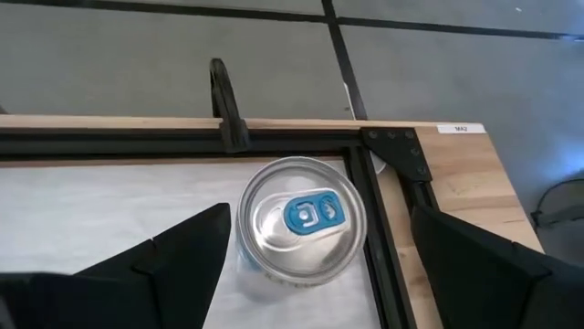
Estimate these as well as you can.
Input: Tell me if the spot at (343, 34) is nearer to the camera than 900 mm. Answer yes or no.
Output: No.
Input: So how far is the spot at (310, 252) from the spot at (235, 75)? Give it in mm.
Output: 1485 mm.
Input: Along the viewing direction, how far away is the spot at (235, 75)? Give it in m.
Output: 1.492 m.
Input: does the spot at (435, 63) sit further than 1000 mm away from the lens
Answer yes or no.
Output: Yes.
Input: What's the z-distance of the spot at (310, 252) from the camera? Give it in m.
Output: 0.123 m.
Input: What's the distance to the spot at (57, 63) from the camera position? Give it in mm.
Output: 1316 mm.
